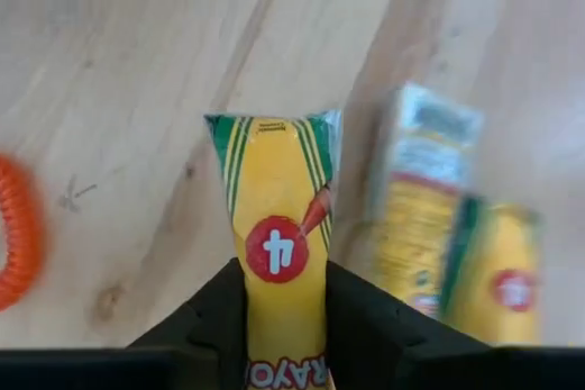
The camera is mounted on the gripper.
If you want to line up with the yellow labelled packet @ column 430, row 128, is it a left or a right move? Right.
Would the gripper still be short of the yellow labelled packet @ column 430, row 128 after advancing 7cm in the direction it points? No.
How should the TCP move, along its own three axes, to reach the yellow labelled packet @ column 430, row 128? Right 5.2cm; up 3.8cm; forward 2.9cm.
